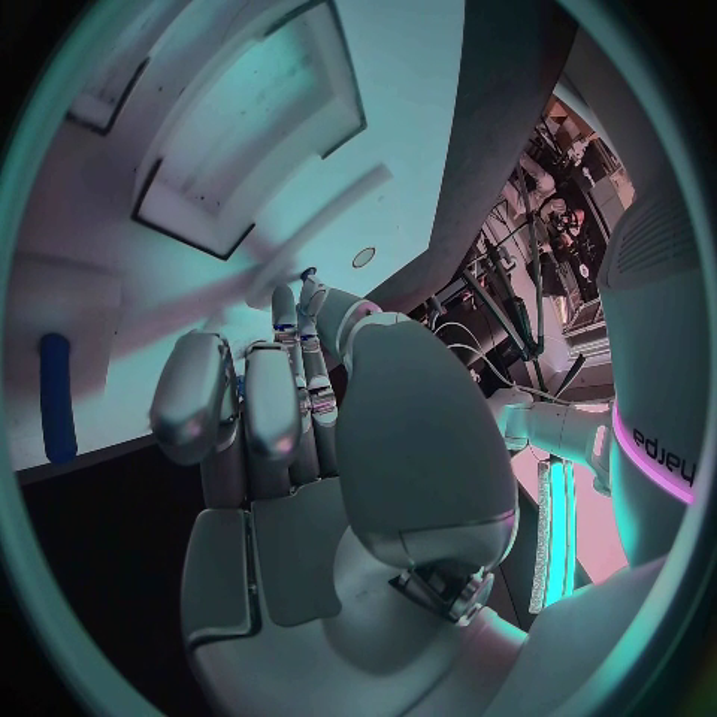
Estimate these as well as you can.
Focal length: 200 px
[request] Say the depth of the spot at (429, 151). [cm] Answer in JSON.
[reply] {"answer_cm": 9.9}
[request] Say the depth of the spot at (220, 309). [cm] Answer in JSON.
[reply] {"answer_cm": 11.4}
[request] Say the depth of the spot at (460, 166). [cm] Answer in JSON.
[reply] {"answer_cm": 12.8}
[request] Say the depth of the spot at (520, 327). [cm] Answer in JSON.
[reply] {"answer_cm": 54.7}
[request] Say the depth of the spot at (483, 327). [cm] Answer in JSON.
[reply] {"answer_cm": 129.5}
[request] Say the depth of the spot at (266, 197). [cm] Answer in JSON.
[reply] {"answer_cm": 6.2}
